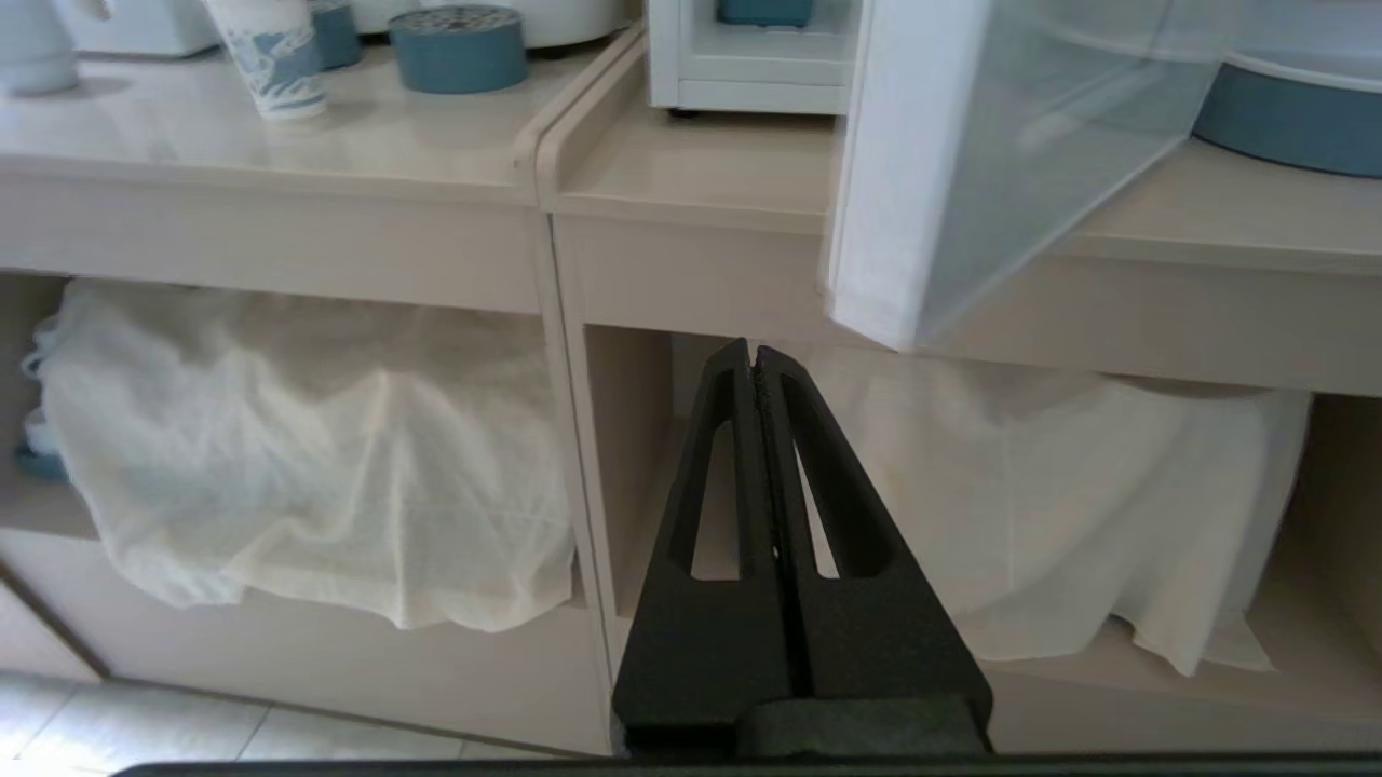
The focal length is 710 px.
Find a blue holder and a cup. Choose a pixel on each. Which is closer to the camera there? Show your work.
Blue holder: pixel (458, 41), depth ≈ 61.0 cm
Cup: pixel (275, 39), depth ≈ 53.3 cm
Depths: 53.3 < 61.0
Closer to the camera: cup
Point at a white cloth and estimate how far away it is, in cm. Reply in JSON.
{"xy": [309, 446], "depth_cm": 80.0}
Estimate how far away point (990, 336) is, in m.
0.49
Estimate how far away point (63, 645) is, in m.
1.02
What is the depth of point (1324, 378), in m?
0.47
